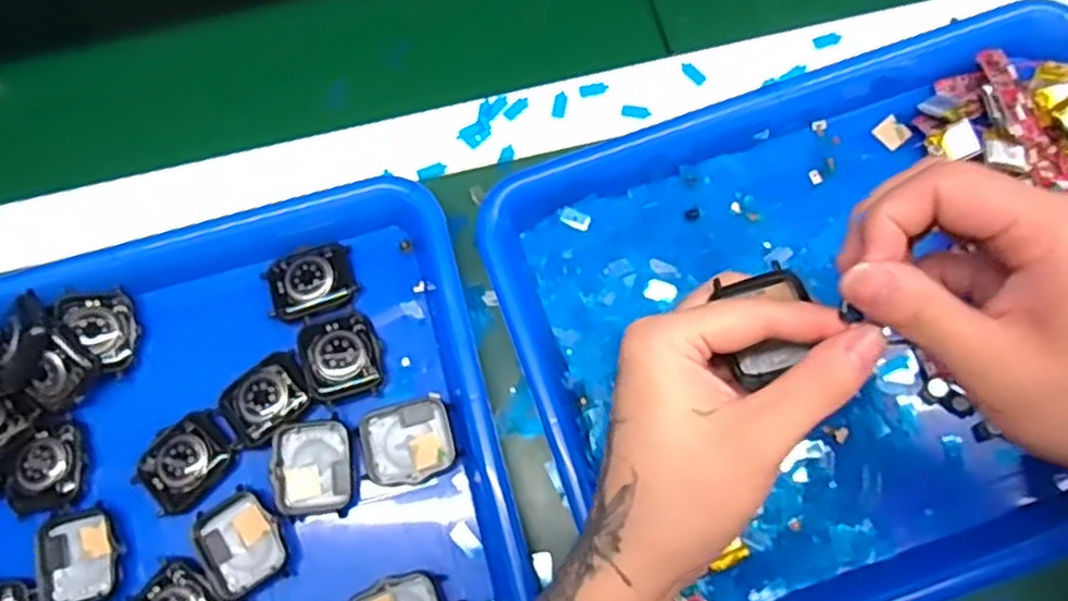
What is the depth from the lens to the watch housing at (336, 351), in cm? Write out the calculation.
Opposite edges: (329, 318), (354, 397)
Real size parallel to the image plane: about 4.1 cm
Apparent size = sqrt((354 - 329)^2 + (397 - 318)^2) = 83 px
Focal length: about 760 px
Depth = focal length * real size / apparent size = 760 * 4.1 / 83 = 37.5 cm
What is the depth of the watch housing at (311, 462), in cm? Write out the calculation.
Opposite edges: (311, 421), (311, 515)
Real size parallel to the image plane: about 4.5 cm
Apparent size = 515 - 421 = 94 px
Depth = focal length * real size / apparent size = 760 * 4.5 / 94 = 36.4 cm
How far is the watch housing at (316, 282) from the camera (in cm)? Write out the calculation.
Opposite edges: (269, 292), (354, 271)
Real size parallel to the image plane: about 4.5 cm
Apparent size = sqrt((354 - 269)^2 + (292 - 271)^2) = 88 px
Depth = focal length * real size / apparent size = 760 * 4.5 / 88 = 38.9 cm
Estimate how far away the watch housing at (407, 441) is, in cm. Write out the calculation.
Opposite edges: (363, 458), (453, 434)
Real size parallel to the image plane: about 4.5 cm
Apparent size = sqrt((453 - 363)^2 + (458 - 434)^2) = 93 px
Depth = focal length * real size / apparent size = 760 * 4.5 / 93 = 36.8 cm
